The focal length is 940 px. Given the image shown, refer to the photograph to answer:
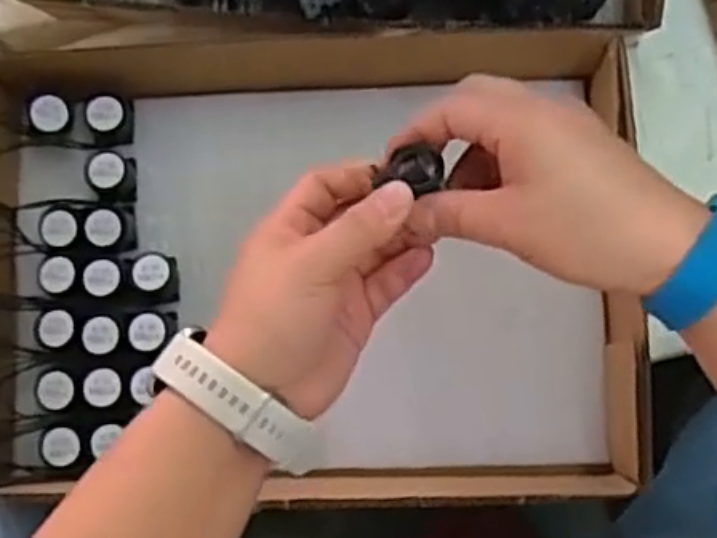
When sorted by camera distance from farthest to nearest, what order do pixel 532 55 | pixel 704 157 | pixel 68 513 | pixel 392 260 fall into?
1. pixel 704 157
2. pixel 532 55
3. pixel 392 260
4. pixel 68 513

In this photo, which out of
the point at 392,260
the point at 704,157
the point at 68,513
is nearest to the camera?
the point at 68,513

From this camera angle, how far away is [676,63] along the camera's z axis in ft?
1.829

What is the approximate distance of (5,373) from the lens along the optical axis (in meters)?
0.528

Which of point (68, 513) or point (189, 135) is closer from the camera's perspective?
point (68, 513)

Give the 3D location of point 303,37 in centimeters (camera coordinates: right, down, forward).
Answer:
(-3.0, -12.6, 51.2)

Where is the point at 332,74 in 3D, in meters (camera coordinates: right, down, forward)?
(-0.014, -0.106, 0.514)

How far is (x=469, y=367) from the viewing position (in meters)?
0.534

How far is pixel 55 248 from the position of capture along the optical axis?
528mm

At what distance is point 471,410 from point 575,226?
20.5 centimetres

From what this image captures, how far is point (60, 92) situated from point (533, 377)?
314 millimetres

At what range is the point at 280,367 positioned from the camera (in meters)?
0.376

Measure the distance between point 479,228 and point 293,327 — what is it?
8.4 cm

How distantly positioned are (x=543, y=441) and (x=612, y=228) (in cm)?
20.9

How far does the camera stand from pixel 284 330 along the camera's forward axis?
0.375 m

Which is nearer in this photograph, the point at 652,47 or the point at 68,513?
the point at 68,513

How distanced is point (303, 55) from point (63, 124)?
14.5 cm

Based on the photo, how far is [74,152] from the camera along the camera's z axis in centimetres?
55.9

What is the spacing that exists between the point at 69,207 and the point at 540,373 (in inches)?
11.13

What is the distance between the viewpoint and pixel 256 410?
1.213ft

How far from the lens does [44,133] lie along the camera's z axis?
552 millimetres

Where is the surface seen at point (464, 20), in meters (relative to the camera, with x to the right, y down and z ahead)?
(0.058, -0.135, 0.508)

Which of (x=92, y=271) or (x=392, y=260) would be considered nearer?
(x=392, y=260)
